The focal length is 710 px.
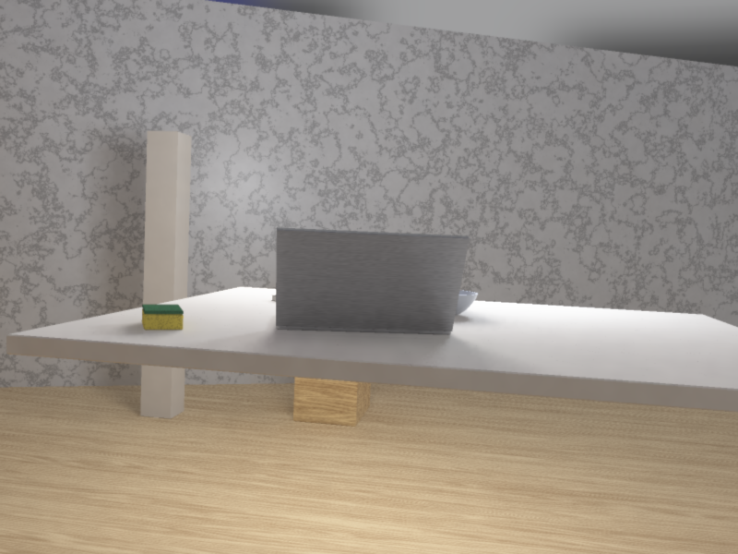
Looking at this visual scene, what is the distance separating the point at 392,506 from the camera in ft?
9.083

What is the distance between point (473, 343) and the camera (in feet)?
3.800

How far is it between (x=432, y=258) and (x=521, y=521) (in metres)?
1.856

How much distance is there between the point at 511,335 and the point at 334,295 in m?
0.335

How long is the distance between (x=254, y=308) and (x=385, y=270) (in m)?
0.447

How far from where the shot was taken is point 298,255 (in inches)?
44.98

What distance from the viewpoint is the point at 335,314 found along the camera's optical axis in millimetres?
1212

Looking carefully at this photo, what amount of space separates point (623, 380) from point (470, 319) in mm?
591

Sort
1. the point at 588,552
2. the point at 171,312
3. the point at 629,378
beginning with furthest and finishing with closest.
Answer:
the point at 588,552, the point at 171,312, the point at 629,378

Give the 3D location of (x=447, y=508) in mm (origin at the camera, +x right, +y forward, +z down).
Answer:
(309, 2775, 906)

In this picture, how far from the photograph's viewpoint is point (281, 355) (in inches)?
38.69

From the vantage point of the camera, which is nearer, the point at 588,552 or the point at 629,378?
the point at 629,378

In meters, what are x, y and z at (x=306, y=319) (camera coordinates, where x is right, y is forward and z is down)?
(-0.107, 1.214, 0.072)

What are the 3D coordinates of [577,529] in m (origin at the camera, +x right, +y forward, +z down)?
(0.771, 2.626, 0.936)

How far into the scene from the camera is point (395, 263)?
3.809 feet

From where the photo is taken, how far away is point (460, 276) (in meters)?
1.182

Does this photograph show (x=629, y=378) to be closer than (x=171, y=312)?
Yes

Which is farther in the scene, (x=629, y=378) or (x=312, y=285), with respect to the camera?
(x=312, y=285)

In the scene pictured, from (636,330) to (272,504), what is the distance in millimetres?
1763

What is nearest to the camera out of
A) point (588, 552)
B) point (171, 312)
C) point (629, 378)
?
point (629, 378)

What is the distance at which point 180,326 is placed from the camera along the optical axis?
3.820 ft

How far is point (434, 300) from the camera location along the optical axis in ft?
3.959

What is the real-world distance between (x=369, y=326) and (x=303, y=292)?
0.438ft
